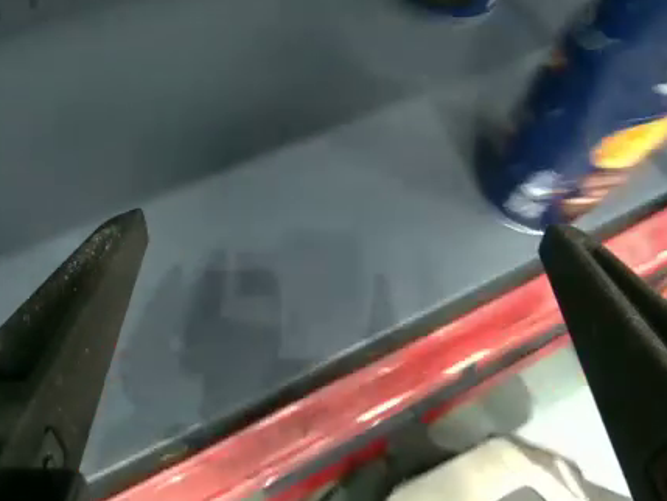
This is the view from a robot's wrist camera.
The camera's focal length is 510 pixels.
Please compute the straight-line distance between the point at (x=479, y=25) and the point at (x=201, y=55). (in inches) 7.6 inches
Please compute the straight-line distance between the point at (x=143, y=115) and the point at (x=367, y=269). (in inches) 6.3 inches
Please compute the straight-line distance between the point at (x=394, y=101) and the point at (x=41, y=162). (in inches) 8.3 inches
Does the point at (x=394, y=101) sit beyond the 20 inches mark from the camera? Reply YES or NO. NO
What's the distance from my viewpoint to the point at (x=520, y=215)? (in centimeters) 28.0 centimeters
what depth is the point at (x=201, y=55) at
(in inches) 12.6 inches
